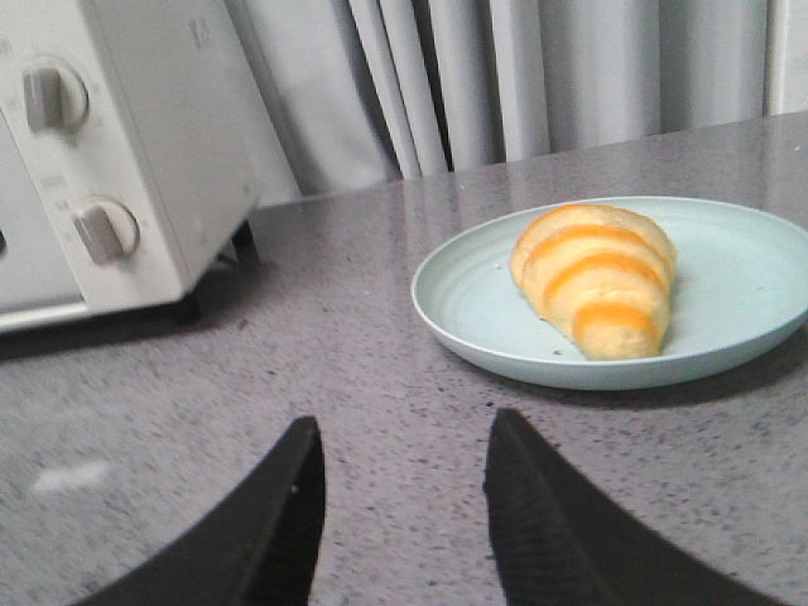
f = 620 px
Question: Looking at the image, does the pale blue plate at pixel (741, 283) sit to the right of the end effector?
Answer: yes

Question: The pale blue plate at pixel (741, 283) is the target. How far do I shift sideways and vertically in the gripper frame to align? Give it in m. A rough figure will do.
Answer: right by 0.17 meters, then down by 0.04 meters

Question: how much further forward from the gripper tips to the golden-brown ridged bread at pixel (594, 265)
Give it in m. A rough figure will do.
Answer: around 0.17 meters

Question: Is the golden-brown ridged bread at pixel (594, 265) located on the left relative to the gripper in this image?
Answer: no

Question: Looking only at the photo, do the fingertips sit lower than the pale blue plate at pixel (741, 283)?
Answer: yes

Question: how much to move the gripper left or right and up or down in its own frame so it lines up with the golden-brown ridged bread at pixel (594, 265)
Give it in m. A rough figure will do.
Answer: right by 0.09 meters, then down by 0.02 meters

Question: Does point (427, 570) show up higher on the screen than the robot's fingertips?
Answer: no

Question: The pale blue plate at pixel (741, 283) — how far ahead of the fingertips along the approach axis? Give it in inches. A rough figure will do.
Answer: around 8 inches

